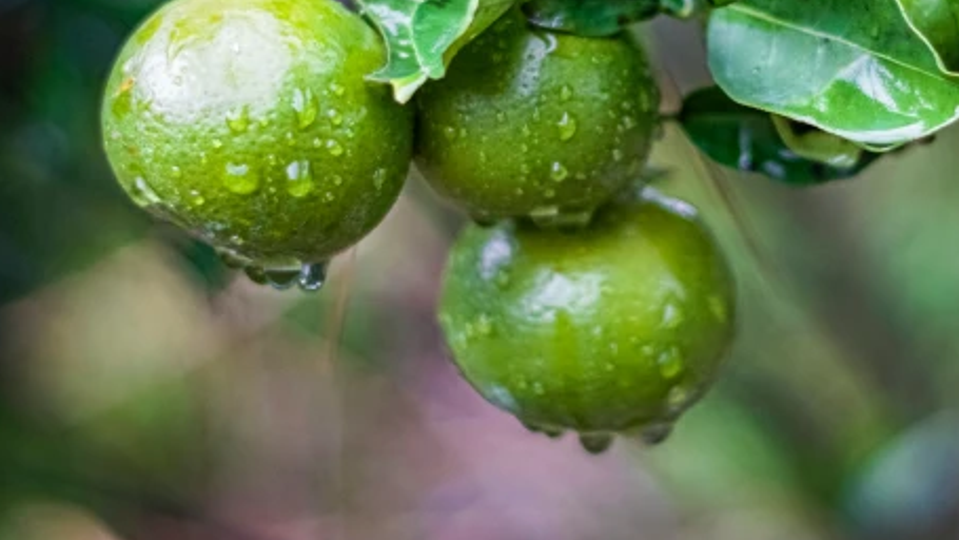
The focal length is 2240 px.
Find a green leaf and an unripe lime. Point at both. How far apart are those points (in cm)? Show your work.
Green leaf: at (833, 51), depth: about 36.4 cm
Unripe lime: at (258, 125), depth: about 35.7 cm
Difference in the image plane: about 9.3 cm
Depth difference = 36.4 - 35.7 = 0.7 cm
Distance = sqrt(difference in the image plane^2 + depth difference^2) = sqrt(9.3^2 + 0.7^2) = 9.3 cm
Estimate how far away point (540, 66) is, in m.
0.373
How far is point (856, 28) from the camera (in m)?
0.360
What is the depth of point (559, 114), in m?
0.373
